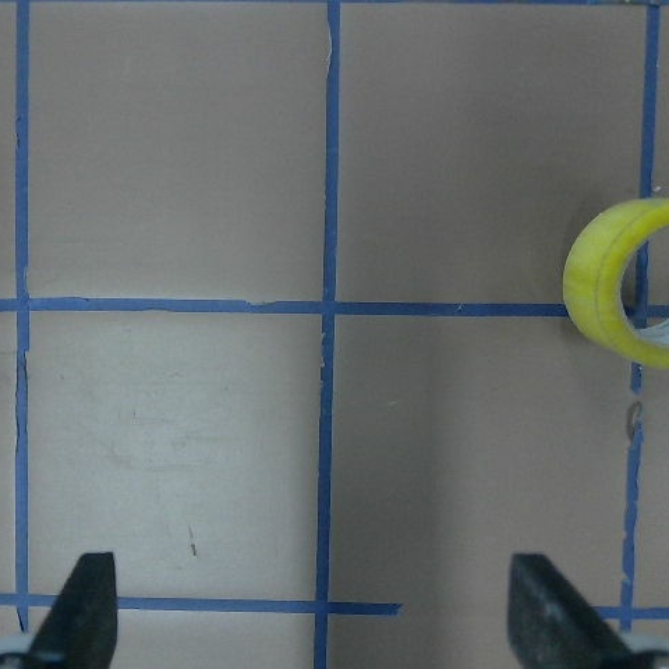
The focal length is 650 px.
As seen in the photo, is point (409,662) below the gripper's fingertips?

Yes.

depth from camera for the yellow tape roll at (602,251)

450 mm.

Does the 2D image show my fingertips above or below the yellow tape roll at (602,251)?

Below.

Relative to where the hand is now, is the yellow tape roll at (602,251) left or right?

Right.

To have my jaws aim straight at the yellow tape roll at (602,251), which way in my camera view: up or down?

Up.

